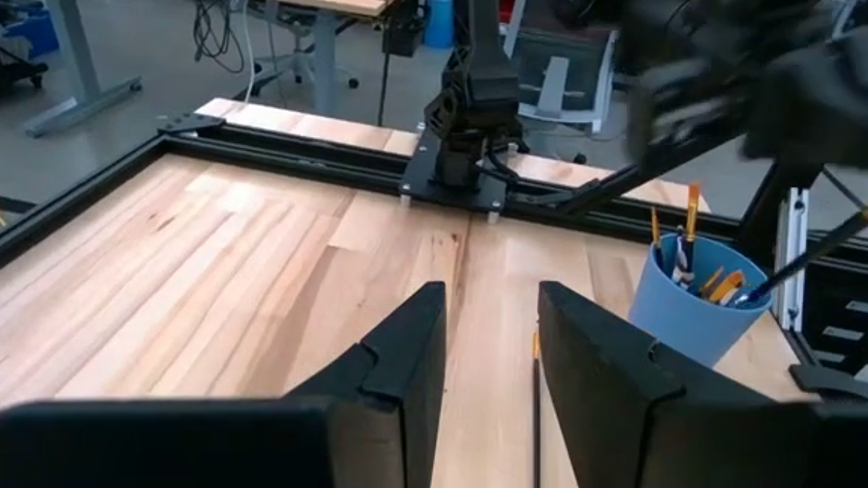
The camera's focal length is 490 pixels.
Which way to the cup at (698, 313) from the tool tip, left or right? right
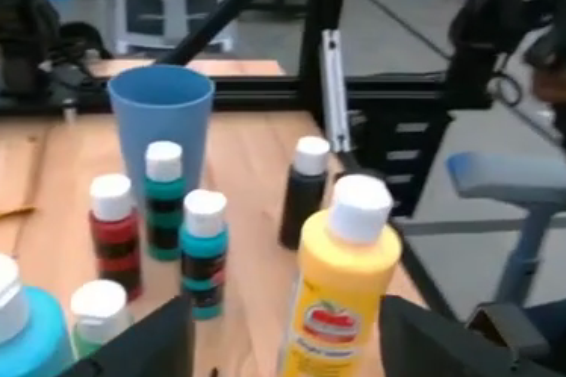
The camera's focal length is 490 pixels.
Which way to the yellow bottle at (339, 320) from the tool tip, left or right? right
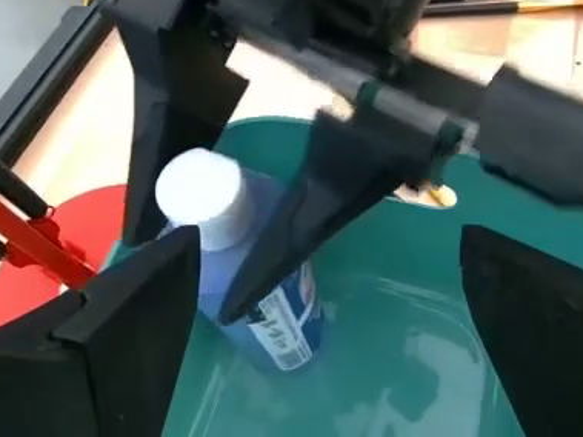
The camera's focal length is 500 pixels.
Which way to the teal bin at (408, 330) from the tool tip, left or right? right
